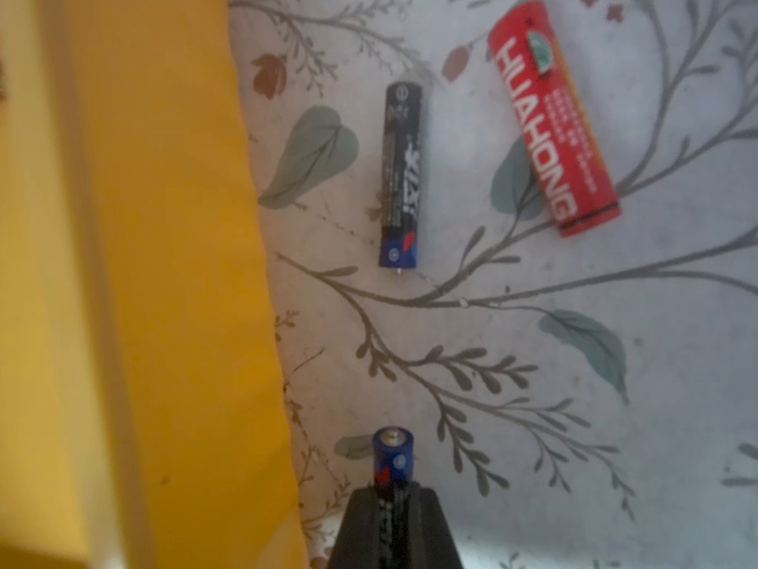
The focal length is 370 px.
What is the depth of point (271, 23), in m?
0.105
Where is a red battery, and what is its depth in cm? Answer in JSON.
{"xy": [553, 121], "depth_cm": 8.0}
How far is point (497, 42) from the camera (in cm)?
8.4
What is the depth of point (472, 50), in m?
0.095
